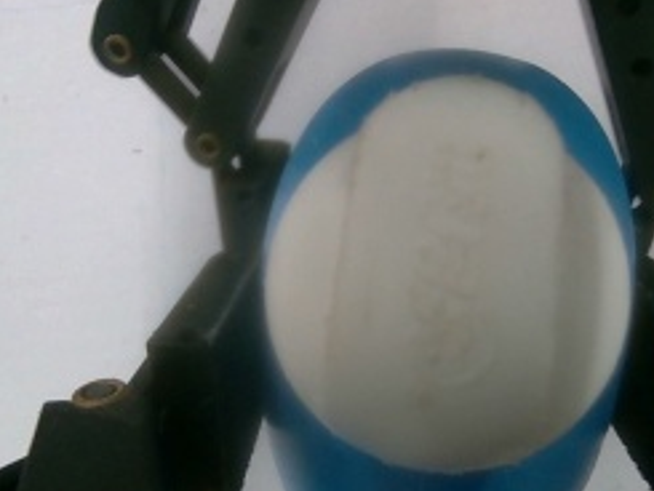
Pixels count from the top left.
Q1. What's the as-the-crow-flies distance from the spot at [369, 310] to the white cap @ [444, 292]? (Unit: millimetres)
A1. 9

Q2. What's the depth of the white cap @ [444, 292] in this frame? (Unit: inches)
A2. 2.7

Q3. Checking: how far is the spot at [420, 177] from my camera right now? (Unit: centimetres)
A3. 6.9

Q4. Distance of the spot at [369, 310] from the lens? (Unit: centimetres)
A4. 6.9

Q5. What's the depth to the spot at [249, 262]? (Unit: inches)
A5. 3.8

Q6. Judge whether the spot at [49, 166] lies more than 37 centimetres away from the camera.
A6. No

